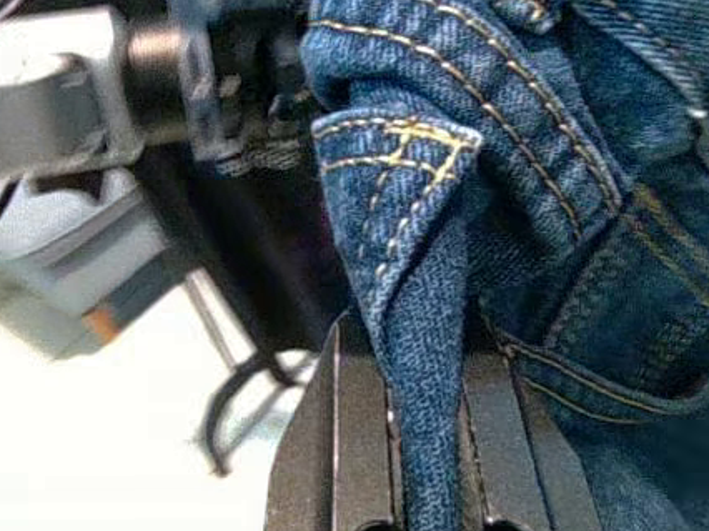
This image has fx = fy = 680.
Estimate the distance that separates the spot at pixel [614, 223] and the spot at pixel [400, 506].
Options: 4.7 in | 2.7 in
2.7 in
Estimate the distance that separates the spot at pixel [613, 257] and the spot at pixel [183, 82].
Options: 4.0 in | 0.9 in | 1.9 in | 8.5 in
8.5 in
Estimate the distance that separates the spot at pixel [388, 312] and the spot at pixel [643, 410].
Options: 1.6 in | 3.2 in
3.2 in
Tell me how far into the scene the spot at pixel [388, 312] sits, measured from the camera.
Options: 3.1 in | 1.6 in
3.1 in
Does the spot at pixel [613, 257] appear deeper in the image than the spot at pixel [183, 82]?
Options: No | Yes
No
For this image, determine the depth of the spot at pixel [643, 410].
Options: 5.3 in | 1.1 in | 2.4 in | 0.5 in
5.3 in
